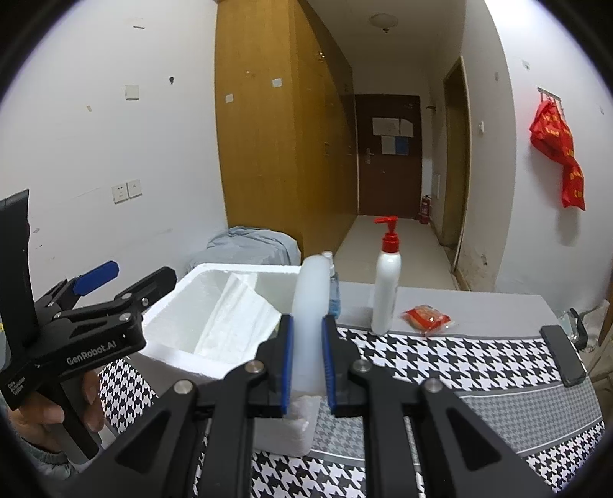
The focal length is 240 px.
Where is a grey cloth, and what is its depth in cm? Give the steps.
Location: (241, 244)
Opposite edges: (205, 249), (297, 244)
Size in pixels = √((297 - 205)² + (249 - 244)²) = 92 px
Real size ≈ 60.2 cm
Depth = focal length × real size / size in pixels = 240 × 60.2 / 92 = 157.0 cm
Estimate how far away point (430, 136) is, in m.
2.88
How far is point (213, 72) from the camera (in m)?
1.17
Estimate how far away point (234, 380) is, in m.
0.07
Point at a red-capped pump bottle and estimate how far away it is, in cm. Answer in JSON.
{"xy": [388, 263], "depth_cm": 33.4}
